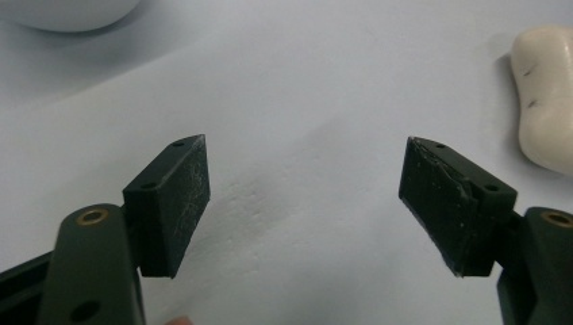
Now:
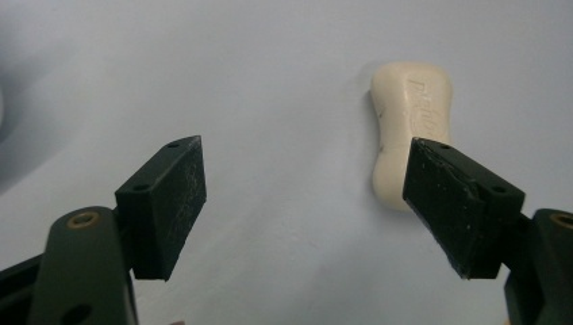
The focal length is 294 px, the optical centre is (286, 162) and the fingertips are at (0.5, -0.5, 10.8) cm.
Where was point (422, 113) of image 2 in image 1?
out of view
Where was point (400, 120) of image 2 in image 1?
[561, 72]
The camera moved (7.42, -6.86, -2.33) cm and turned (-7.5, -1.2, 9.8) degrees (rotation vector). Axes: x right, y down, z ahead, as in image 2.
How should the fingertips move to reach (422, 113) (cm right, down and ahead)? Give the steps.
In image 1: out of view, so can't triangulate
Estimated depth ≈ 16.8 cm
Right of the camera = (x − centre x) × depth / focal length = (422 − 286) × 16.8 / 294 = 7.8 cm
Down from the camera = (y − centre y) × depth / focal length = (113 − 162) × 16.8 / 294 = -2.8 cm
Offset = (right, down, depth) − fingertips = (7.8, -2.8, 16.8) − (0.5, -0.5, 10.8) = (7.3, -2.3, 6.0) cm
Between the fingers? no
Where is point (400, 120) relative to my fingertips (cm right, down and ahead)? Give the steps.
In image 1: (561, 72)
Lens distortion: small
With the camera's turn undone = (561, 72) rotated by (7.5, 1.2, -9.8) degrees = (566, -26)
Shift in x = 566 − 400 = 166 px
Pixels from centre = 566 − 286 = 280 px
Depth = (focal length × move right − pixels from centre × move ahead) / shift = (294 × 7.42 − 280 × (-2.33)) / 166 = (2181.48 − (-652.4)) / 166 = 2833.88 / 166 = 17.1 cm
Right of the camera = (x − centre x) × depth / focal length = (400 − 286) × 17.1 / 294 = 6.6 cm
Down from the camera = (y − centre y) × depth / focal length = (120 − 162) × 17.1 / 294 = -2.4 cm
Offset = (right, down, depth) − fingertips = (6.6, -2.4, 17.1) − (0.5, -0.5, 10.8) = (6.1, -1.9, 6.3) cm
Between the fingers? no
